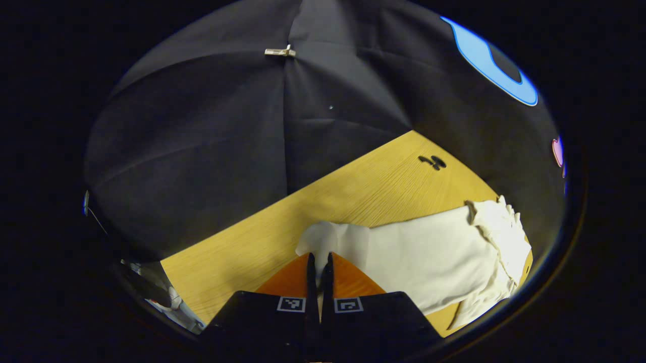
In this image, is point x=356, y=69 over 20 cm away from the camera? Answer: Yes
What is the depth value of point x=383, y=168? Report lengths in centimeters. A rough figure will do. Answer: 31 cm, roughly.
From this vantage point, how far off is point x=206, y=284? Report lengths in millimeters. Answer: I'd say 118 mm.
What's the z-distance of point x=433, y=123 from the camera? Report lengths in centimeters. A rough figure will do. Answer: Approximately 38 cm.
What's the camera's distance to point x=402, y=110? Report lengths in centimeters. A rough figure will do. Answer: Its depth is about 43 cm.
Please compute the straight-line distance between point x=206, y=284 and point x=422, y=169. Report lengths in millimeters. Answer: Around 460 mm.
